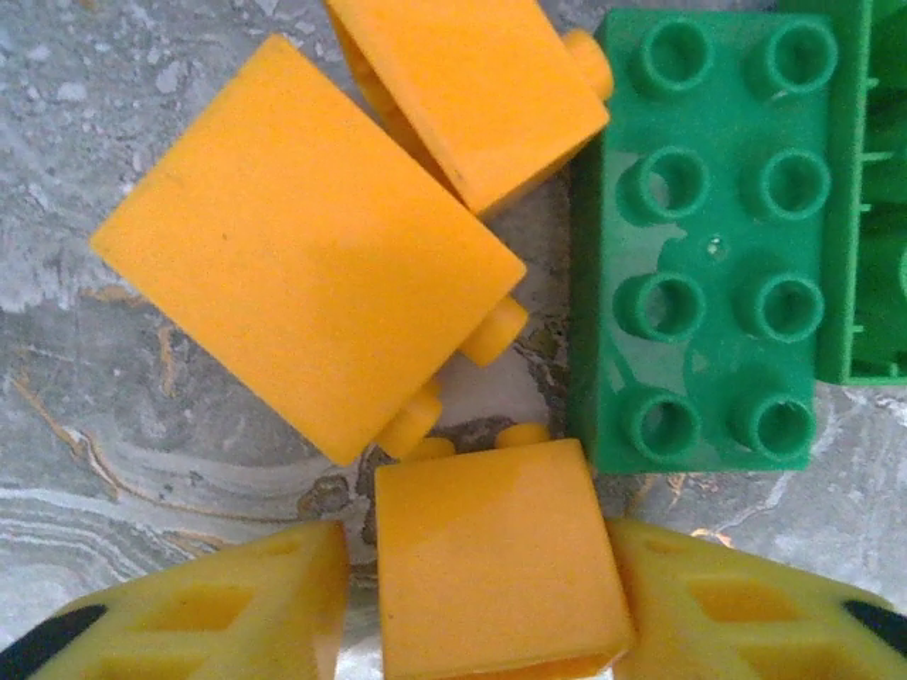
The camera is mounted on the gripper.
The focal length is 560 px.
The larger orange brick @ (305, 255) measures 1.5 inches across.
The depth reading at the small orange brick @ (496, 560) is 2.9 inches.
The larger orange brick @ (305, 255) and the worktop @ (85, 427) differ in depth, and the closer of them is the larger orange brick.
